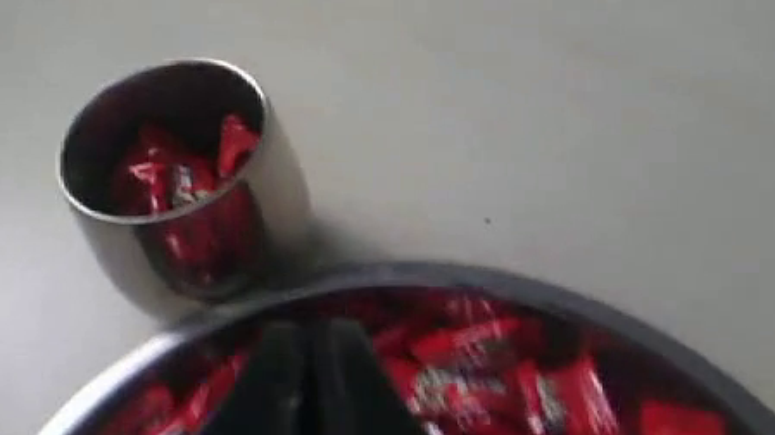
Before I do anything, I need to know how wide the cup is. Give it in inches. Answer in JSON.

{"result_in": 2.6}

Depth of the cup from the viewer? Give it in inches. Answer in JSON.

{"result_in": 9.9}

